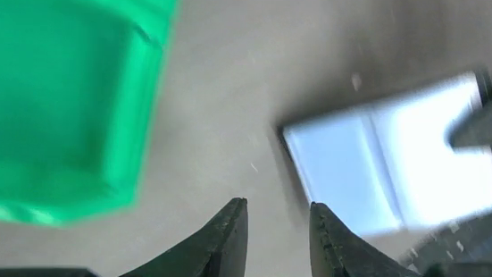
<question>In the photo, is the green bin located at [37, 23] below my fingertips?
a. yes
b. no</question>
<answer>b. no</answer>
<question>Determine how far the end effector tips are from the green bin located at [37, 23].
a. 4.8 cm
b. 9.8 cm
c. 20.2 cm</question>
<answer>c. 20.2 cm</answer>
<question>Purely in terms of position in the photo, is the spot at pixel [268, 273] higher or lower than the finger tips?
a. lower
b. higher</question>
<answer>a. lower</answer>
